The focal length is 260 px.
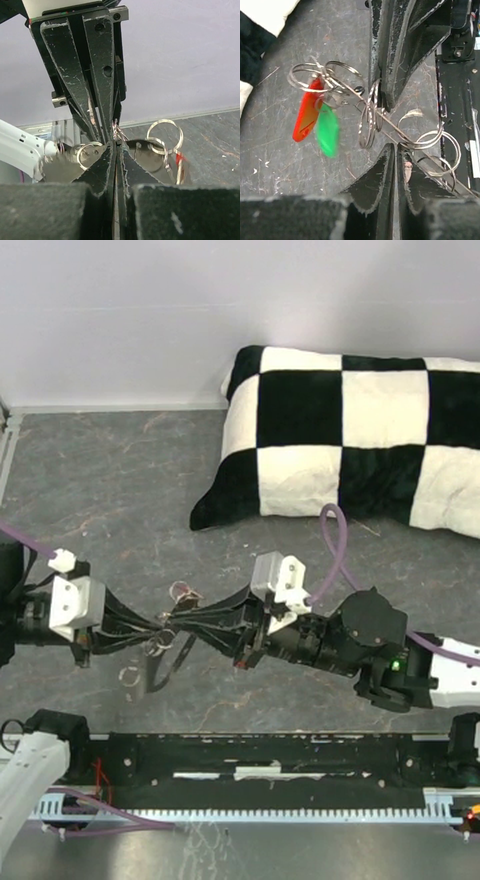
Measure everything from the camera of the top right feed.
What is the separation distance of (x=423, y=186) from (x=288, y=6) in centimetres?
65.8

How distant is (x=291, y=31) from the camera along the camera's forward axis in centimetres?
70.0

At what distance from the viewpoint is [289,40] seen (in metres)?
0.684

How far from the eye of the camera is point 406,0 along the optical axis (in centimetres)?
11.4

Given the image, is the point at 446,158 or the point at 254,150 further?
the point at 254,150

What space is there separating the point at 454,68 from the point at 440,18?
40.3 cm

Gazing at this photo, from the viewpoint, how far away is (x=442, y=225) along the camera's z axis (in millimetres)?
31

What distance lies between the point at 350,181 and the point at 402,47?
1.238 ft

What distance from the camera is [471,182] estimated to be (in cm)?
41.1

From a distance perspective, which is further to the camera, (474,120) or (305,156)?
(305,156)

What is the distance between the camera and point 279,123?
563 mm

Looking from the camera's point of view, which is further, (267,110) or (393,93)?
(267,110)

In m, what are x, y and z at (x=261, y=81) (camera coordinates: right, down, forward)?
(-0.223, -0.089, 0.632)

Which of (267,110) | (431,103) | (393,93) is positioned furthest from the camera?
(267,110)

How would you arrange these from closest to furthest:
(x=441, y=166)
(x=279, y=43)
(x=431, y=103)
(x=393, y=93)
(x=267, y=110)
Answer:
(x=393, y=93)
(x=441, y=166)
(x=431, y=103)
(x=267, y=110)
(x=279, y=43)

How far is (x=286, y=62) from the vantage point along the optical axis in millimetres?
646

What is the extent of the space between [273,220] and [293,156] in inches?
19.64

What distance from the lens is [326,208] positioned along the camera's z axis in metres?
0.034

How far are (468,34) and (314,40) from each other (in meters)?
0.371

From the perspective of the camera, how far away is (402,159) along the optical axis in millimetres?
119

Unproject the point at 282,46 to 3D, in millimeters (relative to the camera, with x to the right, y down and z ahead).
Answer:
(-189, -184, 677)

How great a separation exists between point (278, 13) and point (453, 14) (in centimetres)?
56.0

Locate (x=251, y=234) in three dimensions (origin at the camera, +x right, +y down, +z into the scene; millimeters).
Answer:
(-13, 14, 34)
